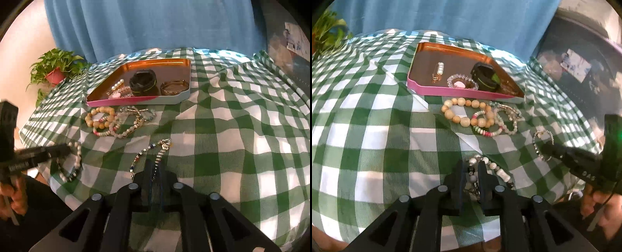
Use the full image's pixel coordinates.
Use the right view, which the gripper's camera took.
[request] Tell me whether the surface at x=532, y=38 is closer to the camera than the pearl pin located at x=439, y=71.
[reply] No.
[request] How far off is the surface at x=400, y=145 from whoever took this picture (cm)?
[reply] Roughly 12.0cm from the viewpoint.
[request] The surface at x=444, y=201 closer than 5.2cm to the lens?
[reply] No.
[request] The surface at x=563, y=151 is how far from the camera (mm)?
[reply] That's 152mm.
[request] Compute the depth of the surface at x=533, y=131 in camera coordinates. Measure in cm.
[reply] Roughly 21.3cm.
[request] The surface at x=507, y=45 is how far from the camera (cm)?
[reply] The camera is 50.0cm from the surface at x=507, y=45.
